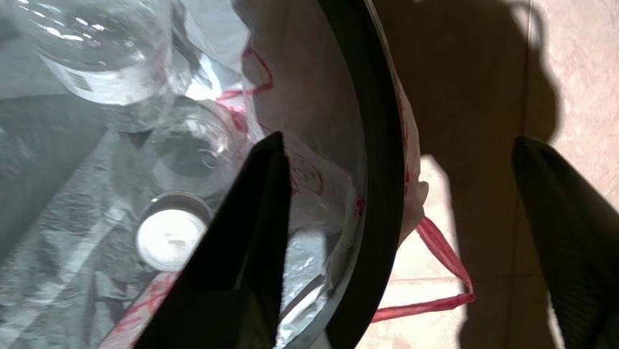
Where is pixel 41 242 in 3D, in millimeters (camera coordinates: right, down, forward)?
(-135, 34, 251)

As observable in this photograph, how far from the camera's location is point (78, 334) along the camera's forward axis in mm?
228

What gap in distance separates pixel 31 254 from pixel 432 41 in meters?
0.331

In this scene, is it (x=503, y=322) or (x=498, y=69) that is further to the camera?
(x=503, y=322)

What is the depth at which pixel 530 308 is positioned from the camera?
1.588ft

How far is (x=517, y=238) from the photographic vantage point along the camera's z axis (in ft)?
1.506

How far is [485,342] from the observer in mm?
505

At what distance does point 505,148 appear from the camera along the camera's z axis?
42.9cm

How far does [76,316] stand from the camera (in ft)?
0.763

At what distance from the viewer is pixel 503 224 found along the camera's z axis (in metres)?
0.456

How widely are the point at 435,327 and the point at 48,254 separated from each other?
399mm

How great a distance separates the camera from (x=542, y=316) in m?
0.487

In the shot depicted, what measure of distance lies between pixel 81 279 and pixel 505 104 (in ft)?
1.180

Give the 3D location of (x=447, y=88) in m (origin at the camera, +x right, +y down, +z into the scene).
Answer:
(0.127, -0.080, 0.414)

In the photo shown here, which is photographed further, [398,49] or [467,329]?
[467,329]

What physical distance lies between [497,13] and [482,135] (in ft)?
0.368

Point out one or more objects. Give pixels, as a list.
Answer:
- grey rim ring [370, 85]

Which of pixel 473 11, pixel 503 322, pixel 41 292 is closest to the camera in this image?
pixel 41 292
